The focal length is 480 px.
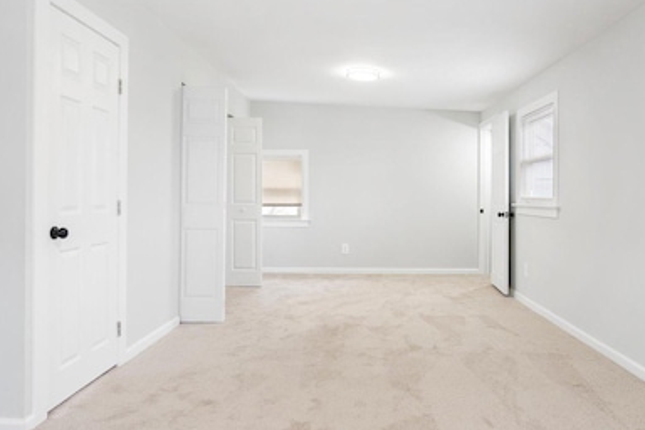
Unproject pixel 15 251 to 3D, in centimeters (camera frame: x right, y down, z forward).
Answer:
(-138, 16, 222)

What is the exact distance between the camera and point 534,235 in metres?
4.76

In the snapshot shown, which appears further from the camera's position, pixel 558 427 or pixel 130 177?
pixel 130 177

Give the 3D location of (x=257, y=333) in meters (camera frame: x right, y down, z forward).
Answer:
(-0.51, 0.96, 3.89)

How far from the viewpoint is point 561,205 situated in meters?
4.14

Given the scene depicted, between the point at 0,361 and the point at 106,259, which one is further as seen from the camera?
the point at 106,259

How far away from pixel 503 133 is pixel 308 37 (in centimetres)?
277

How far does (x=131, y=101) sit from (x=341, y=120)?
397 cm

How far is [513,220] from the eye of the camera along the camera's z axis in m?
5.41

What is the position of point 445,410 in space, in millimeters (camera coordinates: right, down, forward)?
(644, 1010, 2435)

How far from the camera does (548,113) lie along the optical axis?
14.8 ft

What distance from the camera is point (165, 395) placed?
2.67 m

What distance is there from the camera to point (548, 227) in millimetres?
4428

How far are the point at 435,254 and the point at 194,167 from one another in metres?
4.02

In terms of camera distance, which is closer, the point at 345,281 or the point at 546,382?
the point at 546,382

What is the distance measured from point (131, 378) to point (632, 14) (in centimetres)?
396

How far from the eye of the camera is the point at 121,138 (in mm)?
3060

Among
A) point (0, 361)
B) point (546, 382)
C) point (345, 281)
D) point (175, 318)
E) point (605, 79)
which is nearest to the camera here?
point (0, 361)

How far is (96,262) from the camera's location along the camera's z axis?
2.83m

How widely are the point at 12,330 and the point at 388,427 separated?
1785 millimetres

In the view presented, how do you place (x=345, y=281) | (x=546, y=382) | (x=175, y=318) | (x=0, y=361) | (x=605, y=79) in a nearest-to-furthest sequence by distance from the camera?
(x=0, y=361) → (x=546, y=382) → (x=605, y=79) → (x=175, y=318) → (x=345, y=281)

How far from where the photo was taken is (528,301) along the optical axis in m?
4.86

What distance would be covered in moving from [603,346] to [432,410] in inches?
66.9
